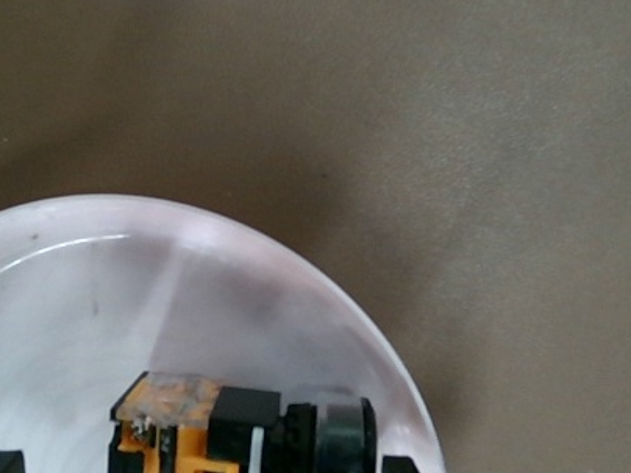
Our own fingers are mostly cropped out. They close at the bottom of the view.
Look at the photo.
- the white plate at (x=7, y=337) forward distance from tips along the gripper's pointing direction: 3 cm
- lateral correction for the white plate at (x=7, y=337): left by 6 cm
